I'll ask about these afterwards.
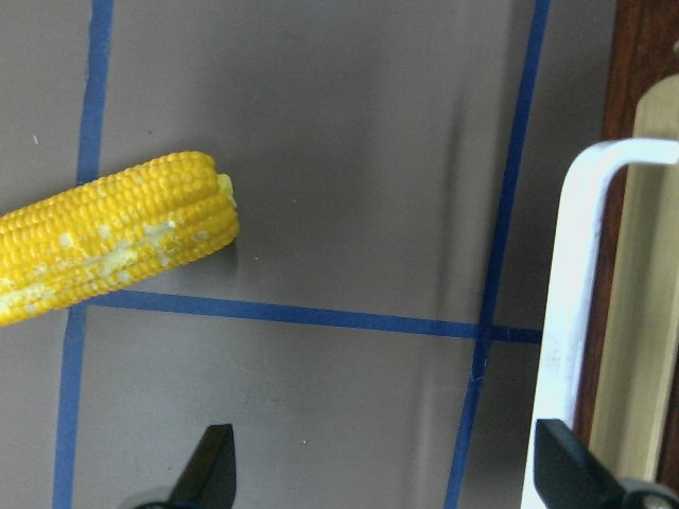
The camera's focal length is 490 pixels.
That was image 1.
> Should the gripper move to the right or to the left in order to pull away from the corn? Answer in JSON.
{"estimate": "right"}
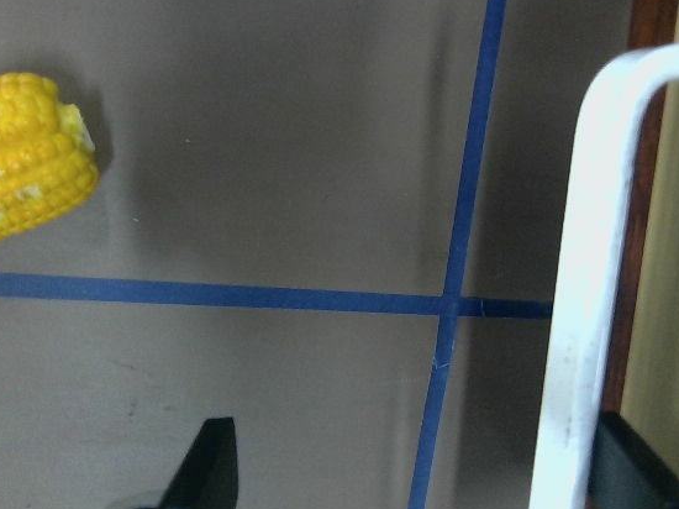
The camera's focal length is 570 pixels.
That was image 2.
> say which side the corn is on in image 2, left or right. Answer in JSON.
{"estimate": "left"}
